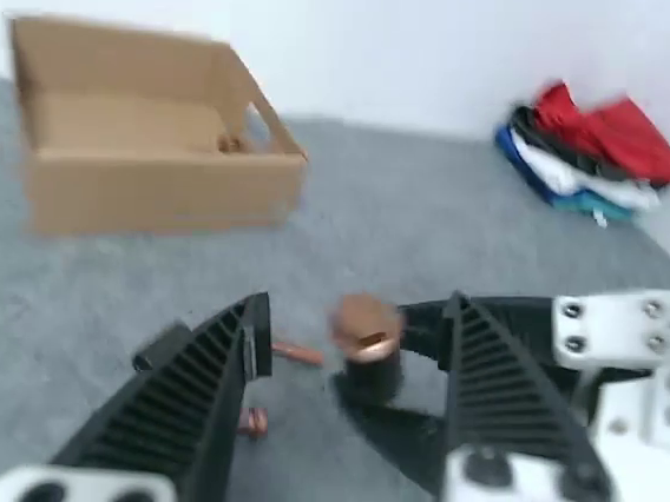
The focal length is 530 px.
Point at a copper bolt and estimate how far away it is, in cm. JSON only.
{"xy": [254, 420], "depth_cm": 29.1}
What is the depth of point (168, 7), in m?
0.491
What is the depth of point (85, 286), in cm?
33.4
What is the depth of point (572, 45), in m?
0.681
